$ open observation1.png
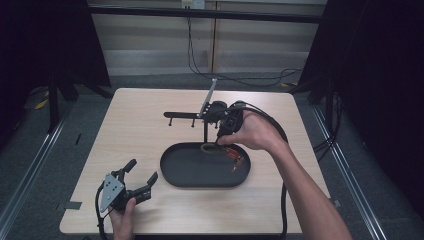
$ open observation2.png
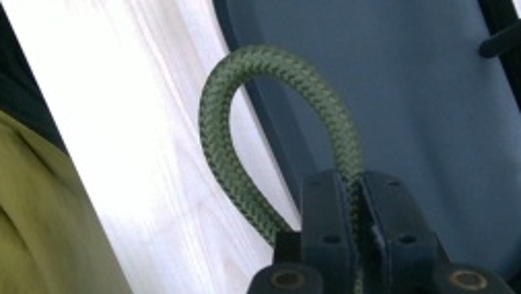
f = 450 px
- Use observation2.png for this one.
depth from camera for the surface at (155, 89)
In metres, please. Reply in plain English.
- 0.301m, roughly.
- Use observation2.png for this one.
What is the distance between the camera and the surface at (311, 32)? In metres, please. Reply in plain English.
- Maybe 0.281m.
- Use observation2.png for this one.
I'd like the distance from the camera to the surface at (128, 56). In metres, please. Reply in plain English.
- The depth is 0.302m.
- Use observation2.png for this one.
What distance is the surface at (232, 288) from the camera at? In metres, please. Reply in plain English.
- Depth: 0.300m.
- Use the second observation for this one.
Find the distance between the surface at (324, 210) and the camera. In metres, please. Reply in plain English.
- The camera is 0.088m from the surface at (324, 210).
